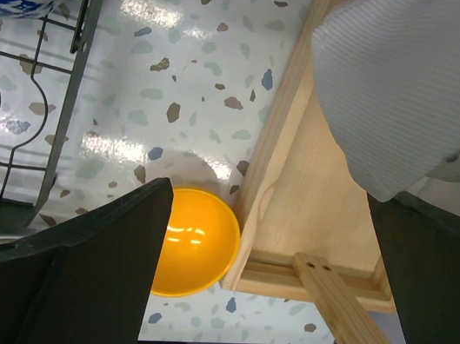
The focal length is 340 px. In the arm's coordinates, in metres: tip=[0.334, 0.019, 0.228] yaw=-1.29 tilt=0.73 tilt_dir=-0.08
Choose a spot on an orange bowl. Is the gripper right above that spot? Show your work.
Orange bowl: at (201, 240)
Going straight down, the gripper lands at: (205, 117)
Error right in the image: about -0.012 m
Error up in the image: about -0.126 m
Image right, in the arm's axes = (cos(yaw), sin(yaw)) = (cos(-1.29), sin(-1.29)) = (0.277, -0.961)
Image up, in the arm's axes = (-sin(yaw), cos(yaw)) = (0.961, 0.277)
Move = error right * image right + error up * image up = -0.012 * (0.277, -0.961) + (-0.126) * (0.961, 0.277) = (-0.124, -0.023) m
Target = tip + move = (0.334, 0.019) + (-0.124, -0.023) = (0.210, -0.004) m
Distance to move = sqrt((-0.124)^2 + (-0.023)^2) = 0.126 m
Lined up (within 0.02 m)? 0.126 >= 0.02, so no
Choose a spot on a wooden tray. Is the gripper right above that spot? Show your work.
Wooden tray: at (300, 204)
Going straight down, the gripper lands at: (205, 117)
Error right in the image: about 0.106 m
Error up in the image: about -0.109 m
Image right, in the arm's axes = (cos(yaw), sin(yaw)) = (cos(-1.29), sin(-1.29)) = (0.277, -0.961)
Image up, in the arm's axes = (-sin(yaw), cos(yaw)) = (0.961, 0.277)
Move = error right * image right + error up * image up = 0.106 * (0.277, -0.961) + (-0.109) * (0.961, 0.277) = (-0.075, -0.132) m
Target = tip + move = (0.334, 0.019) + (-0.075, -0.132) = (0.259, -0.113) m
Distance to move = sqrt((-0.075)^2 + (-0.132)^2) = 0.152 m
Lined up (within 0.02 m)? 0.152 >= 0.02, so no
